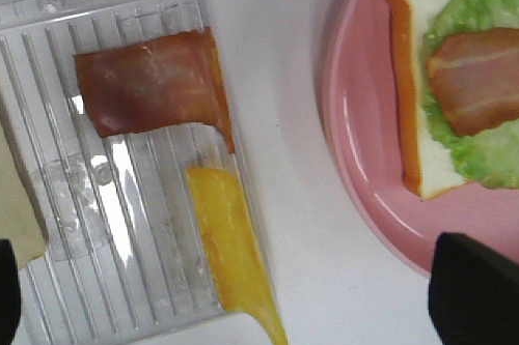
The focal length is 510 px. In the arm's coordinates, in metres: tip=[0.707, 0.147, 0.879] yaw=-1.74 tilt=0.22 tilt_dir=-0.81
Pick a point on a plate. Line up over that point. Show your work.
Plate: pixel (515, 223)
Going straight down, the gripper lands at: (181, 146)
Offset right in the picture ≈ 0.185 m
Offset up in the picture ≈ -0.042 m
Picture right, in the arm's axes = (cos(yaw), sin(yaw)) = (cos(-1.74), sin(-1.74)) = (-0.168, -0.986)
Picture up, in the arm's axes = (-sin(yaw), cos(yaw)) = (0.986, -0.168)
Move = offset right * picture right + offset up * picture up = 0.185 * (-0.168, -0.986) + (-0.042) * (0.986, -0.168) = (-0.072, -0.175) m
Goal = tip + move = (0.707, 0.147) + (-0.072, -0.175) = (0.635, -0.028) m
Length of the move = sqrt((-0.072)^2 + (-0.175)^2) = 0.189 m
Lined up already (within 0.02 m)? 0.189 >= 0.02, so no
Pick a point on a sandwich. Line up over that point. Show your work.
Sandwich: pixel (476, 35)
Going straight down, the gripper lands at: (181, 146)
Offset right in the picture ≈ 0.134 m
Offset up in the picture ≈ 0.058 m
Picture right, in the arm's axes = (cos(yaw), sin(yaw)) = (cos(-1.74), sin(-1.74)) = (-0.168, -0.986)
Picture up, in the arm's axes = (-sin(yaw), cos(yaw)) = (0.986, -0.168)
Move = offset right * picture right + offset up * picture up = 0.134 * (-0.168, -0.986) + 0.058 * (0.986, -0.168) = (0.035, -0.142) m
Goal = tip + move = (0.707, 0.147) + (0.035, -0.142) = (0.742, 0.005) m
Length of the move = sqrt(0.035^2 + (-0.142)^2) = 0.146 m
Lined up already (within 0.02 m)? 0.146 >= 0.02, so no
